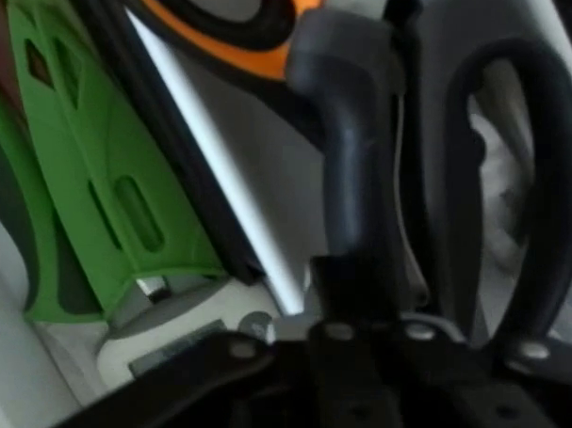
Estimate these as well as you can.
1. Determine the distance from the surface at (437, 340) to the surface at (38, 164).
Approximately 14.1 centimeters.
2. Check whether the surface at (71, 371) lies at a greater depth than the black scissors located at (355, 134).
yes
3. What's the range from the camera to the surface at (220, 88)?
The surface at (220, 88) sits about 18.5 centimeters away.
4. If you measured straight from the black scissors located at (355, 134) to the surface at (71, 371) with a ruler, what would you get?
I get 13.2 centimeters.
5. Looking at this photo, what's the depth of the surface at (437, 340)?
I'd say 12.9 centimeters.
